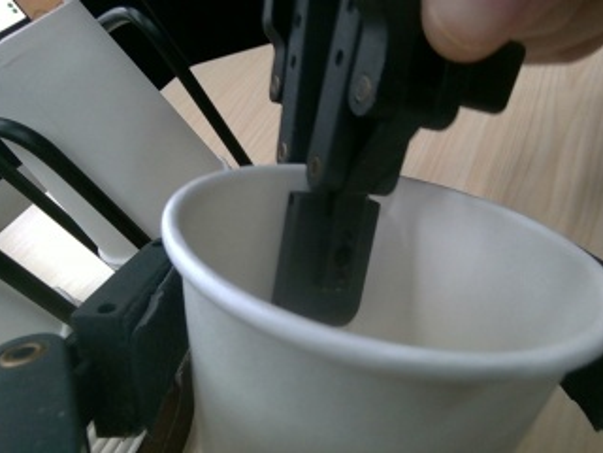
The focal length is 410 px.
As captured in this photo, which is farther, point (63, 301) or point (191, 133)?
point (191, 133)

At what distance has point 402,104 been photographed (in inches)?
2.95

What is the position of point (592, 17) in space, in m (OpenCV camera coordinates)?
(0.070, -0.050, 0.096)

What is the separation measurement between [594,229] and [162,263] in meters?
0.166

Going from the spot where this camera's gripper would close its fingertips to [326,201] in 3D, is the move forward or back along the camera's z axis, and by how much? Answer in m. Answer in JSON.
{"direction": "back", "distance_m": 0.026}

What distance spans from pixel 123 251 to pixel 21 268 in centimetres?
5.1

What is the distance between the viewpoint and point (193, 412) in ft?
0.588

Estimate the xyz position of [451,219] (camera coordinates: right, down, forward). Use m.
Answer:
(0.035, -0.002, 0.095)

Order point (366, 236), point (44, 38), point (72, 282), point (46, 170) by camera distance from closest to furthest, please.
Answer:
point (366, 236)
point (44, 38)
point (46, 170)
point (72, 282)

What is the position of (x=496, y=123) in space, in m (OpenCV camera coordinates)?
(0.112, -0.059, 0.230)

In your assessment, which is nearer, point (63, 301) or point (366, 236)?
point (366, 236)

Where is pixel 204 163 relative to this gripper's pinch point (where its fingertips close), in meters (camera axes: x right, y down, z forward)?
(-0.058, -0.037, 0.078)

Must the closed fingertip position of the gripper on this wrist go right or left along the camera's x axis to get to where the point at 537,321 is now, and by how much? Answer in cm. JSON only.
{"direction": "right", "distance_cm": 3.0}

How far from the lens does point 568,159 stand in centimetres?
19.1

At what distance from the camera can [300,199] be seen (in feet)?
0.283

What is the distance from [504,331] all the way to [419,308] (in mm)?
23

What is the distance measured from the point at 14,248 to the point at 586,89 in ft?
1.623

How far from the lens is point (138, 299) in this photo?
68 mm

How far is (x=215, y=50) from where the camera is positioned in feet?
4.591

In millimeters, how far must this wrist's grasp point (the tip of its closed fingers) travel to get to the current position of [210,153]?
112

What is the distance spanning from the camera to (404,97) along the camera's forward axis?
0.244 ft

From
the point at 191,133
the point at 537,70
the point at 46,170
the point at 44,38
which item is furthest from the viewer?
the point at 537,70

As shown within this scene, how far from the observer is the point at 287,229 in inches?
3.59

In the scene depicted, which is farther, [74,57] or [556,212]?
[556,212]

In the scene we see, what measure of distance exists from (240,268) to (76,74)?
108mm

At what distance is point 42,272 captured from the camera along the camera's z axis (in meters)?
0.346
